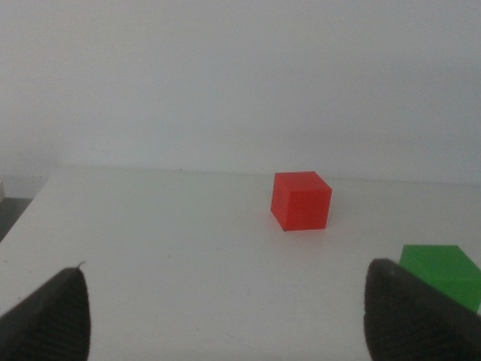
- the red cube located at 302,197 approach depth from the gripper tips (cm): 37.0
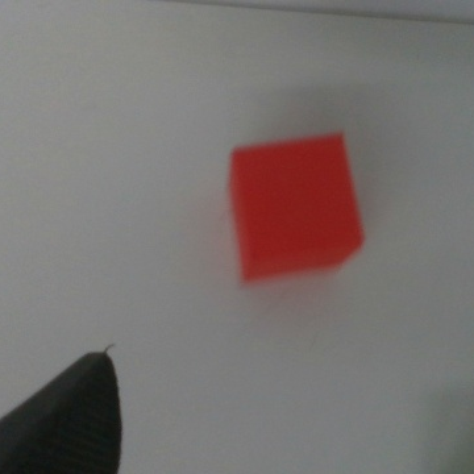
- the red cube approach depth from the gripper tips (cm): 13.4
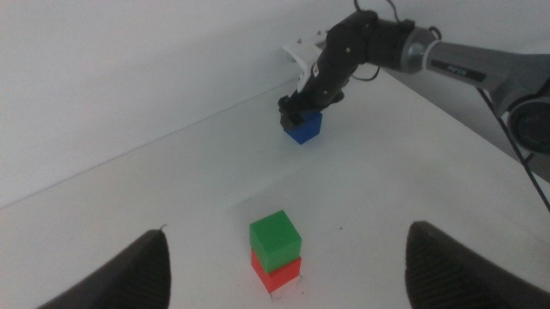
- the green cube approach depth from the gripper tips (cm): 31.5
